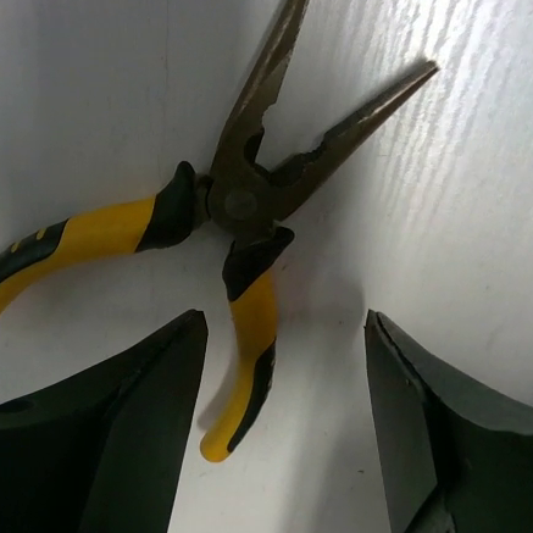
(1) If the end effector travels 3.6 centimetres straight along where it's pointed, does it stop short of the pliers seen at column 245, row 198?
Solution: No.
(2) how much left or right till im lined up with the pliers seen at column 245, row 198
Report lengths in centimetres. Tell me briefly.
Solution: 1.0 centimetres left.
